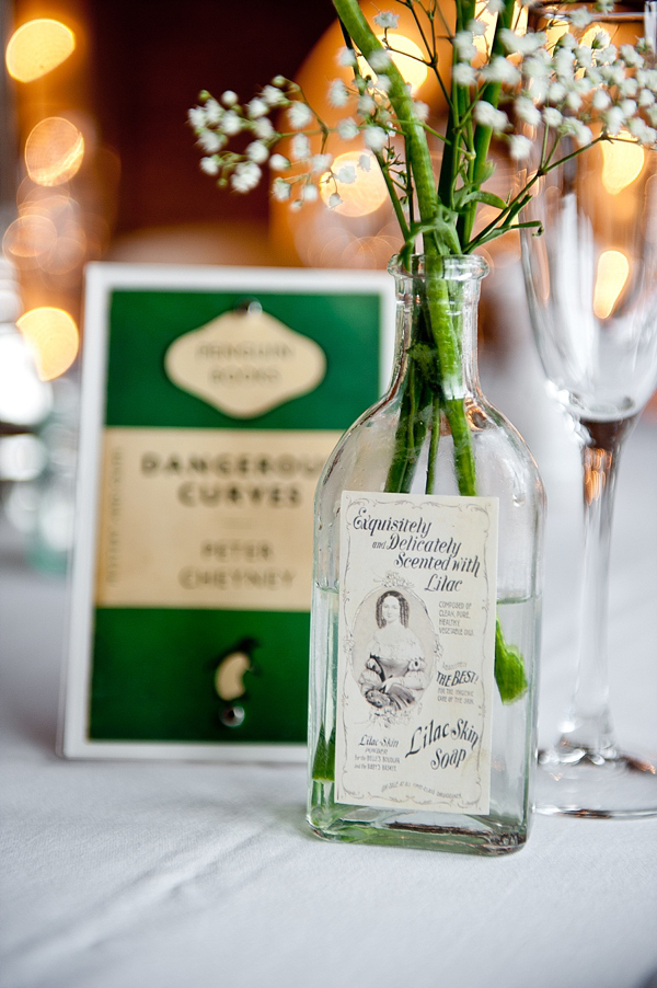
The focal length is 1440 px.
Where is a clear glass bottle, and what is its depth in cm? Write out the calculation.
Position in the image: (426, 598)
Edge pixels: (417, 843), (444, 261)
Apparent size = √((444 - 417)² + (843 - 261)²) = 583 px
True size ≈ 16.5 cm
Depth = focal length · true size / apparent size = 1440 · 16.5 / 583 = 40.8 cm
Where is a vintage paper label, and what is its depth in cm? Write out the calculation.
Position in the image: (416, 652)
Edge pixels: (414, 807), (418, 496)
Apparent size = √((418 - 414)² + (807 - 496)²) = 311 px
True size ≈ 8.8 cm
Depth = focal length · true size / apparent size = 1440 · 8.8 / 311 = 40.7 cm
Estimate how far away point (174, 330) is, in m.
0.503
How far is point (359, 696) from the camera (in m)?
0.410
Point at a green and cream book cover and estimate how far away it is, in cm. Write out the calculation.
Position in the image: (209, 501)
Edge pixels: (161, 755), (249, 268)
Apparent size = √((249 - 161)² + (755 - 268)²) = 495 px
True size ≈ 17.1 cm
Depth = focal length · true size / apparent size = 1440 · 17.1 / 495 = 49.7 cm
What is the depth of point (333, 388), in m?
0.506
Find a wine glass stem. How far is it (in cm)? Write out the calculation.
Position in the image: (594, 594)
Edge pixels: (590, 755), (600, 423)
Apparent size = √((600 - 590)² + (755 - 423)²) = 332 px
True size ≈ 10.8 cm
Depth = focal length · true size / apparent size = 1440 · 10.8 / 332 = 46.8 cm
